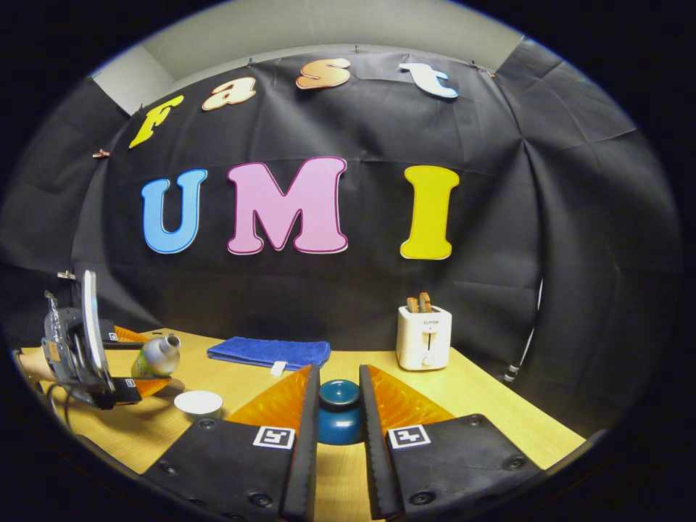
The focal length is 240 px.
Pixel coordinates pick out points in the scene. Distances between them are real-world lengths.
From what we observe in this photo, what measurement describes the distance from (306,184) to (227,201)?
0.28m

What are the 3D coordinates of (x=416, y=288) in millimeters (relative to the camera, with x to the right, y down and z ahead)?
(211, 96, 693)

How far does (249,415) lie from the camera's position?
0.241 feet

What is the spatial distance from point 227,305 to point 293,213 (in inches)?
16.85

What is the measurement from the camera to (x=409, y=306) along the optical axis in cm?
62.6

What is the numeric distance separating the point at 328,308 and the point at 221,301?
0.38 metres

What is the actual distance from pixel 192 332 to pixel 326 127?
1.01m

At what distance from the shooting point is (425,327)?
502mm

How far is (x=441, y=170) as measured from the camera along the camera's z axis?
616mm

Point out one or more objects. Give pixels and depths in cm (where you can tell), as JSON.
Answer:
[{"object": "teacup", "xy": [199, 403], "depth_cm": 24.2}, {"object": "white toaster", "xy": [424, 338], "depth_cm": 50.3}, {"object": "teal lid", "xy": [338, 424], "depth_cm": 8.9}, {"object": "wooden table", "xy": [489, 413]}, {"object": "folded blue cloth", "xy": [269, 352], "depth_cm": 64.3}]

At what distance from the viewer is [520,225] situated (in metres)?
0.56

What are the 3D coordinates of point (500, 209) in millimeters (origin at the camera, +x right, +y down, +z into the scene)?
(459, -175, 577)

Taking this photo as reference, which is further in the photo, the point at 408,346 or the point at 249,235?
the point at 249,235

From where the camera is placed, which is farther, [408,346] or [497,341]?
[497,341]

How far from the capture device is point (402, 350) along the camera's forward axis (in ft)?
1.78

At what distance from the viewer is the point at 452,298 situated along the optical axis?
25.74 inches

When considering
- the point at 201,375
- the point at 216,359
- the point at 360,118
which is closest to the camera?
the point at 201,375

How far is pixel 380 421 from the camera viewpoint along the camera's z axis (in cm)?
7.4
